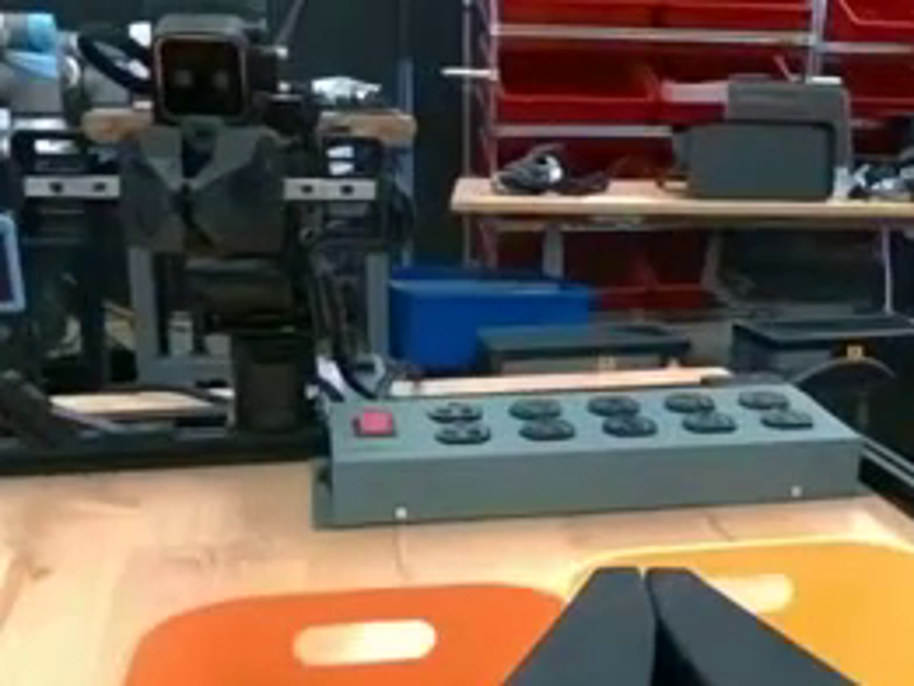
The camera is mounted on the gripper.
**Question:** how long is the grey power strip actually, not in the image
Answer in mm. Just the number.
**Answer:** 313

**Question:** Tell me the distance from the viewpoint to the grey power strip. Answer in mm. Just the number.
**Answer:** 656

